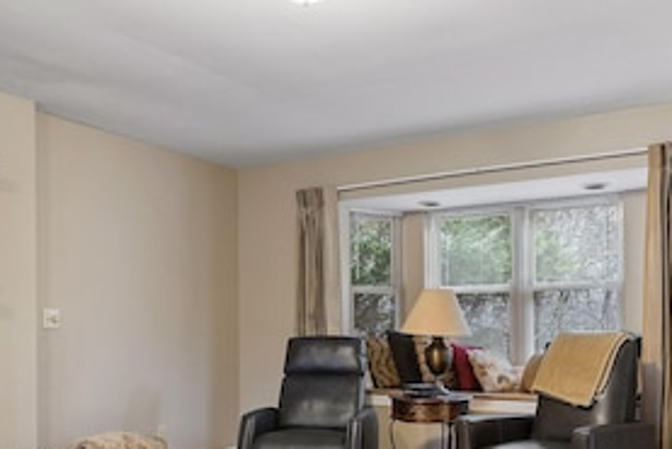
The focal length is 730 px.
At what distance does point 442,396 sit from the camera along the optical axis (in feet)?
14.2

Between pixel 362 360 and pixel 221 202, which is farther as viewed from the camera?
pixel 221 202

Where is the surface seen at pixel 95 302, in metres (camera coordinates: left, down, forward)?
(1.59, 0.53, 4.75)

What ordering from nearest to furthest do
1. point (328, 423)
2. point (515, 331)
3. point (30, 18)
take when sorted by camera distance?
point (30, 18)
point (328, 423)
point (515, 331)

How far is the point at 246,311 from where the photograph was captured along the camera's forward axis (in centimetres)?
591

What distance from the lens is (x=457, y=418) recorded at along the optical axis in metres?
4.12

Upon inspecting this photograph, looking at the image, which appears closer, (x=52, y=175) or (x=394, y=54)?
(x=394, y=54)

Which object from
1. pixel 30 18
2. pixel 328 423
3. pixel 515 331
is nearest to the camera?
pixel 30 18

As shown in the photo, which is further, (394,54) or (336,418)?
(336,418)

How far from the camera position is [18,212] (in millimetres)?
4133

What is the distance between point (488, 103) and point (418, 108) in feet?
1.34

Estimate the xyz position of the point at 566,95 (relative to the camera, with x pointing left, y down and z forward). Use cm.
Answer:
(-130, -70, 428)

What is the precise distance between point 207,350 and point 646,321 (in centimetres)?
315

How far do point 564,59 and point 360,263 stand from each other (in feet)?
8.41

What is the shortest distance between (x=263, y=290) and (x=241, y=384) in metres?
0.80

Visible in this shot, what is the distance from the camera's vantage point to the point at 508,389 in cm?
498

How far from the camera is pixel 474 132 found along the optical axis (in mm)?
5040

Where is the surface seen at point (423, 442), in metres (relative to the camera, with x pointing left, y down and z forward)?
(-0.61, 1.55, 4.98)

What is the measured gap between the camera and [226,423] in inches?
224

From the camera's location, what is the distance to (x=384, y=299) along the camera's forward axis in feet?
19.2

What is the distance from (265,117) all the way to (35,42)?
1.56m

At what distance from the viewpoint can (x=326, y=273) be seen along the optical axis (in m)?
5.45

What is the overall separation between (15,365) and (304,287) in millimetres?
2203
